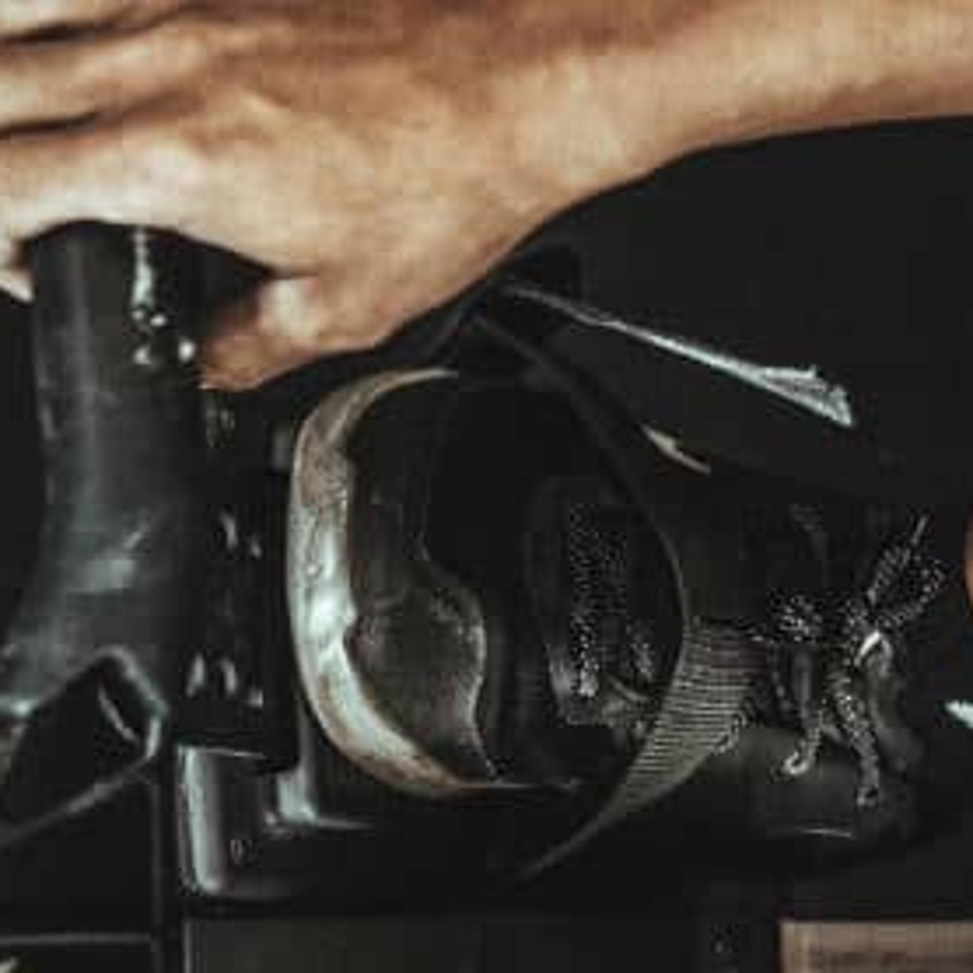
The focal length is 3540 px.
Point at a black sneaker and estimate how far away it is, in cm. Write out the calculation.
Location: (596, 614)
Edges: (295, 509), (918, 747)
Apparent size = √((918 − 295)² + (747 − 509)²) = 667 px
Actual size ≈ 18.5 cm
Distance = focal length × actual size ÷ apparent size = 3540 × 18.5 ÷ 667 = 98.2 cm
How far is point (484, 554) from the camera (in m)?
0.979
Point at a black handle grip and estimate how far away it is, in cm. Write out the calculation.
Location: (113, 477)
Edges: (120, 229), (131, 719)
Apparent size = √((131 − 120)² + (719 − 229)²) = 490 px
Actual size ≈ 11.3 cm
Distance = focal length × actual size ÷ apparent size = 3540 × 11.3 ÷ 490 = 81.6 cm
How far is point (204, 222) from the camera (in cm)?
83.7
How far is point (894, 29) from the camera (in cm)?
88.6
